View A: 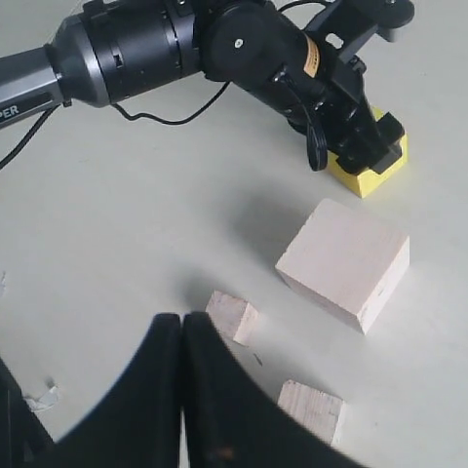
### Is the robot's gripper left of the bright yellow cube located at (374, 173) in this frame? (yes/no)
Yes.

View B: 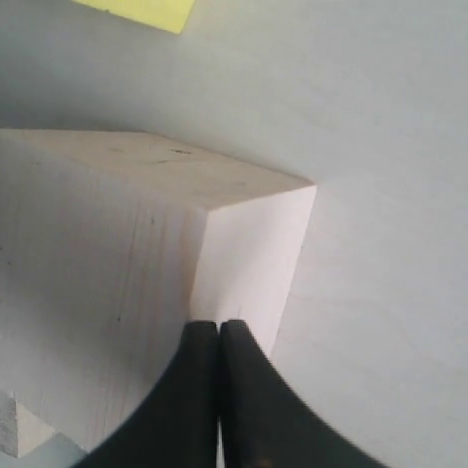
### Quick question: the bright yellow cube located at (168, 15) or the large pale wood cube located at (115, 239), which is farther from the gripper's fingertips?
The bright yellow cube.

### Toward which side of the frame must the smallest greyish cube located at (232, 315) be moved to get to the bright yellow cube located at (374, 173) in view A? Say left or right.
Right.

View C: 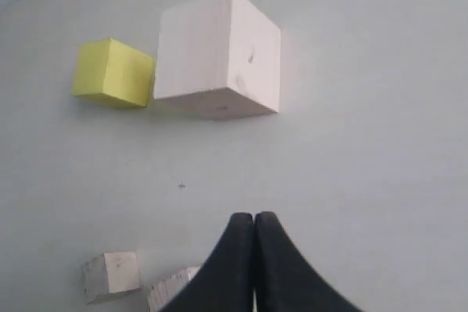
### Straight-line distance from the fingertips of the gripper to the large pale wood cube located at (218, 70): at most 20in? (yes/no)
Yes.

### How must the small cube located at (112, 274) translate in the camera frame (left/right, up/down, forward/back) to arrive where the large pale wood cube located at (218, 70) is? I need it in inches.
Right 4.4in, up 7.4in, back 3.6in.

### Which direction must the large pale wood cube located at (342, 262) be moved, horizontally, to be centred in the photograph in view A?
Left.

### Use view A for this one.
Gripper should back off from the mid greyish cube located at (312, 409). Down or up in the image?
Up.

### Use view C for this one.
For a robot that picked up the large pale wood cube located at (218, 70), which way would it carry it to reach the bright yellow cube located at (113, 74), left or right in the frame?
Left.

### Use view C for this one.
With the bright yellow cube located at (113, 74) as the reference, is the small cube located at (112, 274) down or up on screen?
Down.

